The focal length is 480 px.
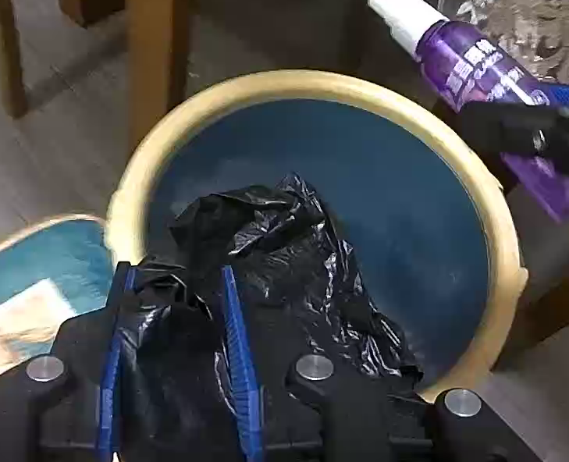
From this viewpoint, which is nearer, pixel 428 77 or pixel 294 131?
pixel 428 77

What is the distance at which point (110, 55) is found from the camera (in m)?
0.711

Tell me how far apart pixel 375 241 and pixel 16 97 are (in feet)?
1.707

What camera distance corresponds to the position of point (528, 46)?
273mm

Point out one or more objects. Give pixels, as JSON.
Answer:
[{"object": "crumpled black plastic bag", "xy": [266, 278]}]

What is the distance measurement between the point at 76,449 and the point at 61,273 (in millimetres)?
227

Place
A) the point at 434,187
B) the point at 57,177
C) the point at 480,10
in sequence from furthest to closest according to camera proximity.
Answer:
1. the point at 57,177
2. the point at 434,187
3. the point at 480,10

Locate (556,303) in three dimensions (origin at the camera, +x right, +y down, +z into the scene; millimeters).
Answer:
(270, 79, 415)

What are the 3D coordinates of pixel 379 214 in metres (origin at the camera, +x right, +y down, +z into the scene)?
(0.086, -0.013, 0.430)

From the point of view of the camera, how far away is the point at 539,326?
1.457 ft

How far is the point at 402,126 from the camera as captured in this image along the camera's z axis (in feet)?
1.171

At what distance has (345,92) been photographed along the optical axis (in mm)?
355

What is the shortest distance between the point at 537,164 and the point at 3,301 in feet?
0.921

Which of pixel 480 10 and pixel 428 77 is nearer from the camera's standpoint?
pixel 428 77

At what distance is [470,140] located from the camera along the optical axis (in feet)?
0.553

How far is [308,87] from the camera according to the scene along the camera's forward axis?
351 millimetres

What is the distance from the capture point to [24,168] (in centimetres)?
57.3

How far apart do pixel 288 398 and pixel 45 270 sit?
0.236m
